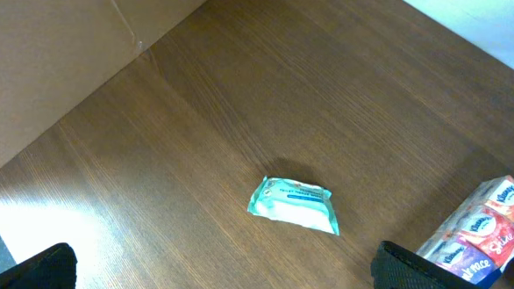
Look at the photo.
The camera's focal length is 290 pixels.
With the gripper as reference, the teal wipes packet sits to the right.
Counting only the direction the gripper points, the teal wipes packet is ahead of the jaw tips by 25.4 cm.
